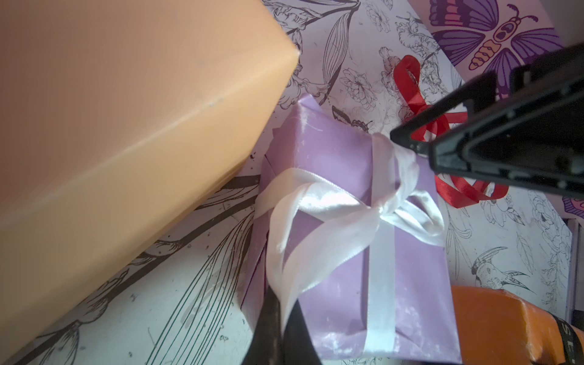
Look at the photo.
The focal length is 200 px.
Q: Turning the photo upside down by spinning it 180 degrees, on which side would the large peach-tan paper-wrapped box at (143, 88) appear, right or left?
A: right
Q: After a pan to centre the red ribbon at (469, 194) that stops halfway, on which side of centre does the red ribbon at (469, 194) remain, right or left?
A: right
